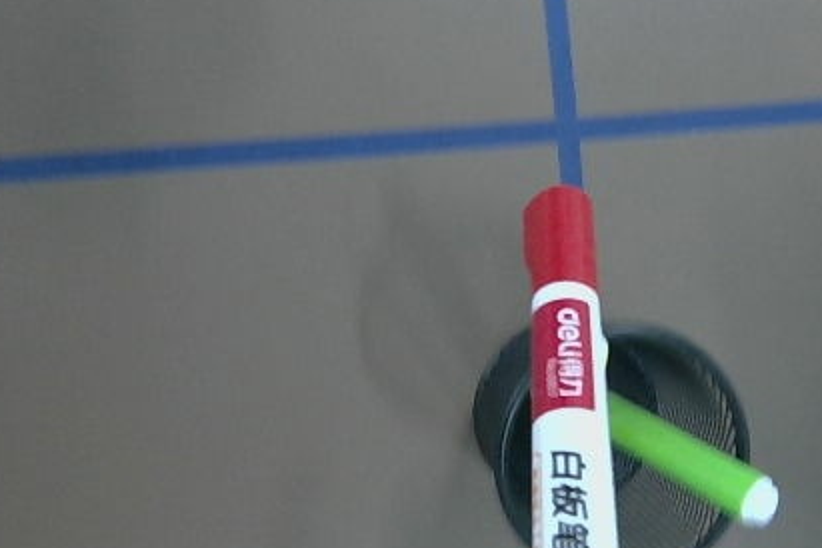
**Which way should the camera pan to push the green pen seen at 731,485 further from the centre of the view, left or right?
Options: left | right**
left

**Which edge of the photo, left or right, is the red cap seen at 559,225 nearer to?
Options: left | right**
right

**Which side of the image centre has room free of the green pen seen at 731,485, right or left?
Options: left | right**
left

